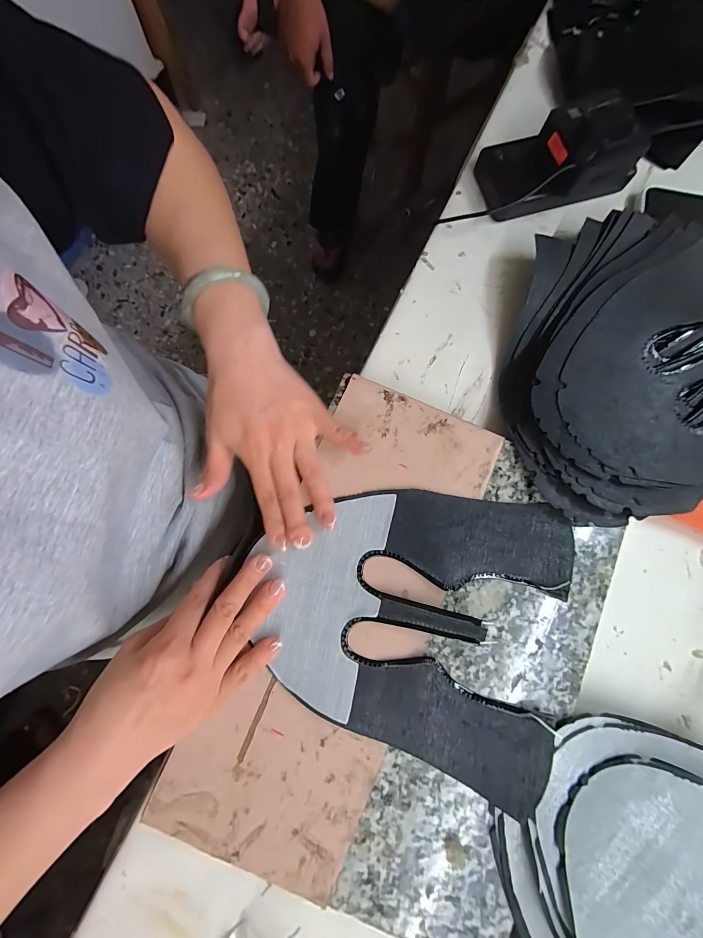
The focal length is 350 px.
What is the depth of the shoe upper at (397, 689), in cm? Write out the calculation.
Edge pixels: (515, 504), (515, 819)
Real span ≈ 25.0 cm
Span in pixels = 819 - 504 = 315 px
Depth = focal length × real span / span in pixels = 350 × 25.0 / 315 = 27.8 cm
